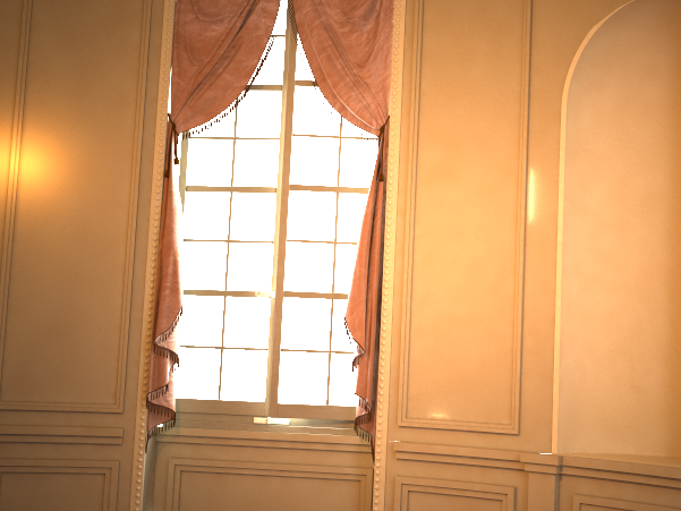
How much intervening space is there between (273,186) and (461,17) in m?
1.48

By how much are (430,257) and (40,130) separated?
7.63ft

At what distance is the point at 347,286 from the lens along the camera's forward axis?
5.81 meters

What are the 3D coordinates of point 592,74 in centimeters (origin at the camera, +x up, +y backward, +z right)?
(94, -515, 131)

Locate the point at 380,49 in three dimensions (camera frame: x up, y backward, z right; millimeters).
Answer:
(1168, -5701, 227)

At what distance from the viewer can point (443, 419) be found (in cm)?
529

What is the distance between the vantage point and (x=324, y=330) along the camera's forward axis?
19.0 feet

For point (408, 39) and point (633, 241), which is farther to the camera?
point (408, 39)

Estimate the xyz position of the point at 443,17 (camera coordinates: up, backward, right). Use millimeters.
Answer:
(1324, -5570, 574)

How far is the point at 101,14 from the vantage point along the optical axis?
5964 mm

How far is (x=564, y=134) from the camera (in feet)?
16.6

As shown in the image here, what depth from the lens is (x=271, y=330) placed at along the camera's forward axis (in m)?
5.90

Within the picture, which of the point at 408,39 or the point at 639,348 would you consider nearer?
the point at 639,348

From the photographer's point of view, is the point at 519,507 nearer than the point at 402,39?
Yes

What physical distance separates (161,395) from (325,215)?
4.51ft

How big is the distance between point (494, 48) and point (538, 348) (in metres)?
1.64

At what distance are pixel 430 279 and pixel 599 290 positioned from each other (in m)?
0.91

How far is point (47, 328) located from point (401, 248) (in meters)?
2.02

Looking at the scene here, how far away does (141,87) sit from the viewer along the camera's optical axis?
592 centimetres

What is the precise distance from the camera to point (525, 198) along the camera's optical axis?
5158mm

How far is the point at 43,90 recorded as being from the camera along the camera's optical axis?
587 centimetres
